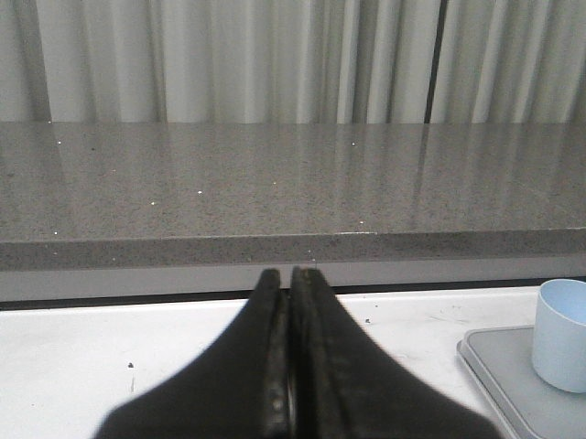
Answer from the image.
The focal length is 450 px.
What depth would a depth sensor at the camera report for pixel (407, 311), in cm? No need to be exact.
Answer:
approximately 59 cm
What depth would a depth sensor at the camera report for pixel (510, 102), in cm? No need to be exact.
Answer:
approximately 129 cm
What depth would a depth sensor at the camera report for pixel (63, 63), in cm? No need to be exact.
Answer:
approximately 110 cm
